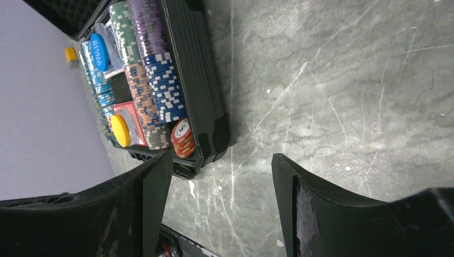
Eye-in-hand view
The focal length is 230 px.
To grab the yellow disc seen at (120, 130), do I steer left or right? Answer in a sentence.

The yellow disc seen at (120, 130) lies to the gripper's left.

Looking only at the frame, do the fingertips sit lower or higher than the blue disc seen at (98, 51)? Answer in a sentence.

In the frame, the fingertips appear lower than the blue disc seen at (98, 51).

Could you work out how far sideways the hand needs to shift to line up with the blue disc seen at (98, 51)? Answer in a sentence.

The arm's lateral step to align the jaws with the blue disc seen at (98, 51) is 17.1cm to the left.

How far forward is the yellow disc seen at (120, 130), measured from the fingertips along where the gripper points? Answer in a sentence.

The axial distance from the jaws to the yellow disc seen at (120, 130) is 12.9cm.

